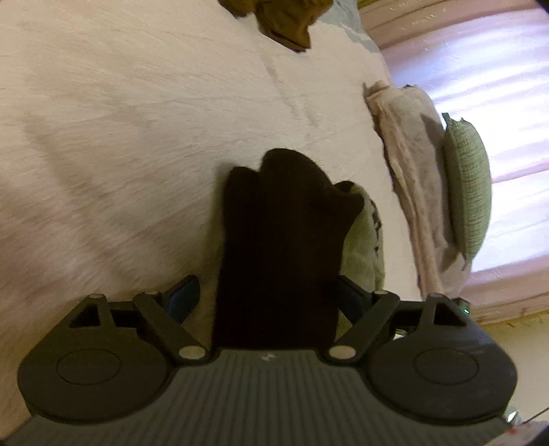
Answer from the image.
What distance separates the bed near (120,120) from the camera?
Answer:
12.5 cm
Q: distance between the point at (296,39) and the bed near (120,120)?
Answer:
29.7 cm
the point at (403,225) further than 40 cm from cam
Answer:
yes
Estimate the distance that separates the point at (263,104) and the point at (189,92).
Answer:
8.9 cm
